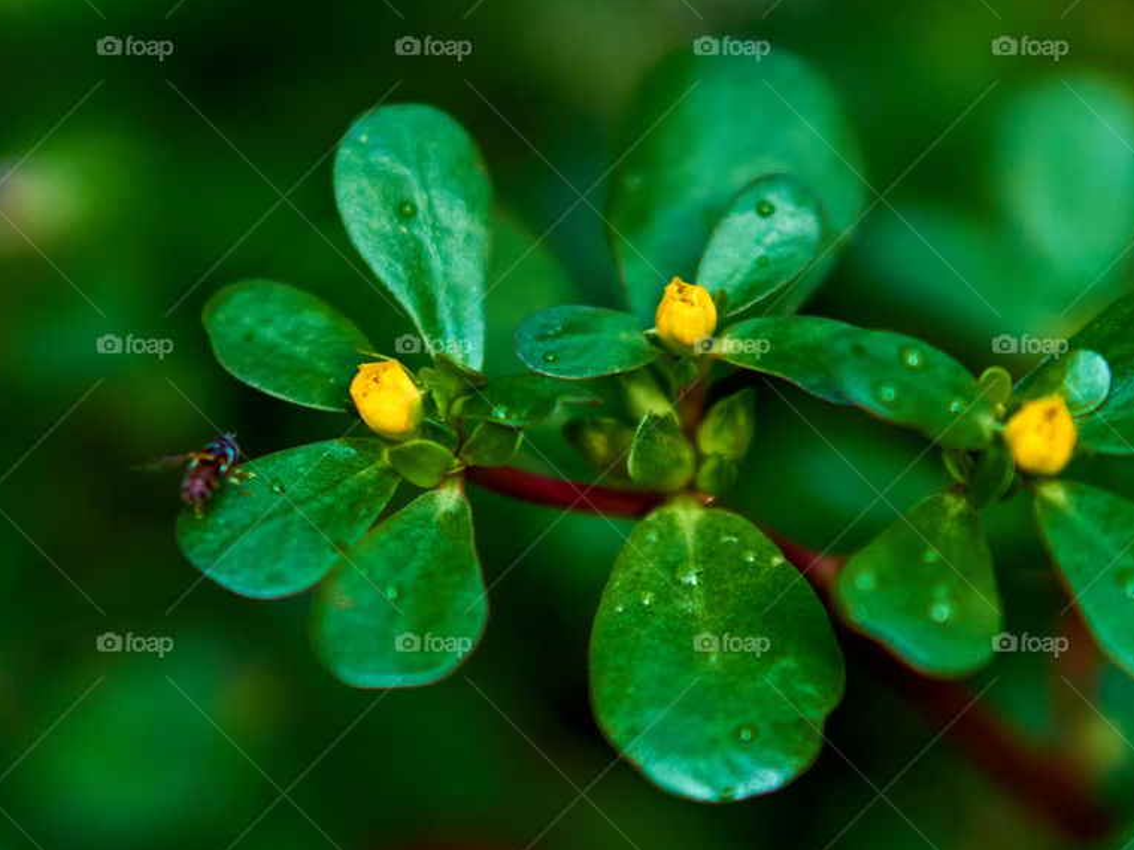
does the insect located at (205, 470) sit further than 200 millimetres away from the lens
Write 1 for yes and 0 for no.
0
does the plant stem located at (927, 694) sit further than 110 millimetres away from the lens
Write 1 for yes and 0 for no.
1
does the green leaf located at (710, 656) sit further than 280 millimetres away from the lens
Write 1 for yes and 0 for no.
0
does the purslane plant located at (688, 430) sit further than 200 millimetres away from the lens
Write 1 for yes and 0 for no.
0
